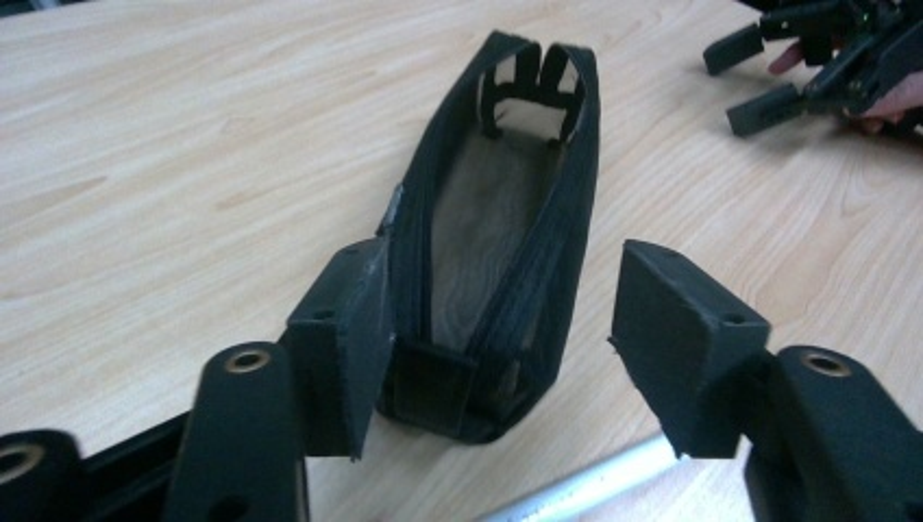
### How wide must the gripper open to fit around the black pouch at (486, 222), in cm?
around 7 centimeters

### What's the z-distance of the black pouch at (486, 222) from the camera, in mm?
around 251 millimeters

